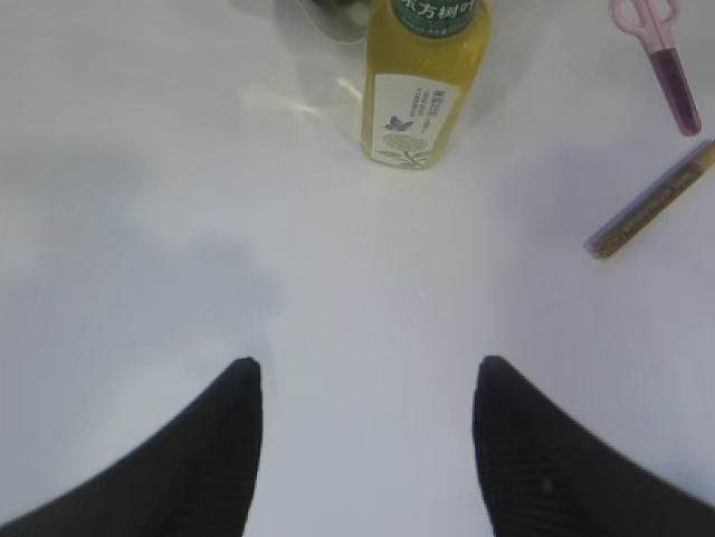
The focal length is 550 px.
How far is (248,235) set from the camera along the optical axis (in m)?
0.377

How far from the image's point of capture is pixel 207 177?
1.261ft

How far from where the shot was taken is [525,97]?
40.1 centimetres

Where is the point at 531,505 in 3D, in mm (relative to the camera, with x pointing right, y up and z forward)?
(27, -40, 87)

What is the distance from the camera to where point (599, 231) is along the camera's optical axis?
0.383 m

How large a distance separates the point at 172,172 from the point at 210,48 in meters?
0.098

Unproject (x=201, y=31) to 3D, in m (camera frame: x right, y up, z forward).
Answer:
(-0.114, 0.161, 0.406)

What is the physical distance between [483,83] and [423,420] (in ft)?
0.792

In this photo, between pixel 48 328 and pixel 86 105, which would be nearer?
pixel 48 328

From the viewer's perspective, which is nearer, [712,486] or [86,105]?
[712,486]

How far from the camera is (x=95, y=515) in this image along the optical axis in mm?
65

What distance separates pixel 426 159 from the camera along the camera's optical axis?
0.367 meters

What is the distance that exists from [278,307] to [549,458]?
0.299 metres

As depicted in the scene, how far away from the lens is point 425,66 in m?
0.258

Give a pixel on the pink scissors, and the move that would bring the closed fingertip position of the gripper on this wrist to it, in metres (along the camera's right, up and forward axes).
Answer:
(664,55), offset (0.222, 0.175, 0.284)

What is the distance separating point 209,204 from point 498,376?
0.308 m

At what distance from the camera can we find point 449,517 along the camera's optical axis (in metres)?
0.345

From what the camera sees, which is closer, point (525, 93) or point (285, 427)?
point (285, 427)

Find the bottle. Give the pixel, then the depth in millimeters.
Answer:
(425, 83), 267 millimeters

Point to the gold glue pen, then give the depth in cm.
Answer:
(655,201), 37.8 cm
